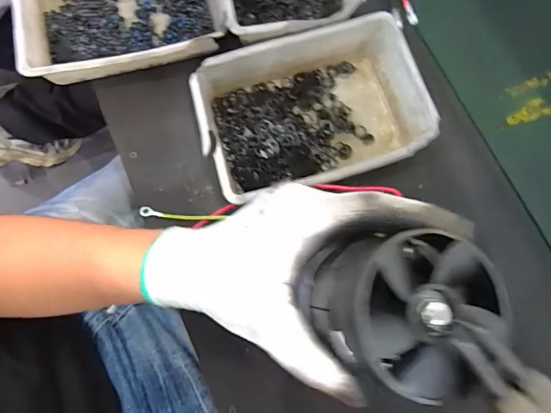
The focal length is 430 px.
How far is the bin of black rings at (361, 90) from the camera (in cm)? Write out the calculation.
Edges: (201, 150), (429, 90)
Actual span: about 22.6 cm
Span in the image = sqrt((429 - 201)^2 + (150 - 90)^2) = 236 px
Distance = focal length * actual span / span in the image = 430 * 22.6 / 236 = 41.2 cm
